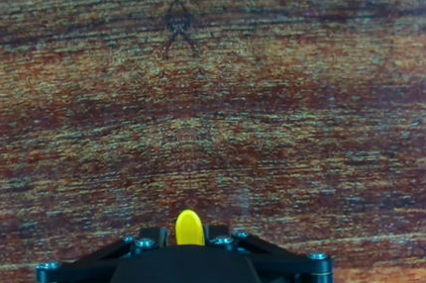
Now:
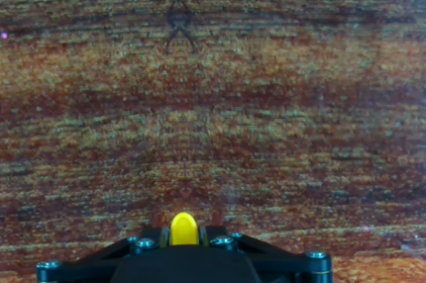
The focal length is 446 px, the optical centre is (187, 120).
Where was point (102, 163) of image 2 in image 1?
[103, 176]
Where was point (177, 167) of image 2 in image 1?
[182, 178]
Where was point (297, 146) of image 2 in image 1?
[308, 152]
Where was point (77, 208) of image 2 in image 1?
[80, 223]
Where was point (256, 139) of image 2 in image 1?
[263, 144]
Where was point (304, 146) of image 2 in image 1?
[315, 151]
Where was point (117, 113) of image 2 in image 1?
[117, 123]
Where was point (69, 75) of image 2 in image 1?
[67, 85]
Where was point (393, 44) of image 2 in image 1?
[407, 38]
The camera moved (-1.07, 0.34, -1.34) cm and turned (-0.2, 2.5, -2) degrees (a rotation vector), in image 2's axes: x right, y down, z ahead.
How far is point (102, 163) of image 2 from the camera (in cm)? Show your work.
In image 1: (103, 176)
Lens distortion: small
Corrected for the turn = (103, 176) rotated by (0.2, -2.5, 2) degrees = (81, 172)
Shift in x = 81 - 102 = -21 px
Pixels from centre = 81 - 187 = -106 px
Depth = (focal length * move right - pixels from centre * move ahead) / shift = (446 * (-1.07) - (-106) * (-1.34)) / (-21) = (-477.22 - 142.04) / (-21) = -619.26 / (-21) = 29.5 cm
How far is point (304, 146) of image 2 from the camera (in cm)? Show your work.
In image 1: (315, 151)
Lens distortion: small
Corrected for the turn = (315, 151) rotated by (0.2, -2.5, 2) degrees = (293, 153)
Shift in x = 293 - 304 = -11 px
Pixels from centre = 293 - 187 = 106 px
Depth = (focal length * move right - pixels from centre * move ahead) / shift = (446 * (-1.07) - 106 * (-1.34)) / (-11) = (-477.22 - (-142.04)) / (-11) = -335.18 / (-11) = 30.5 cm
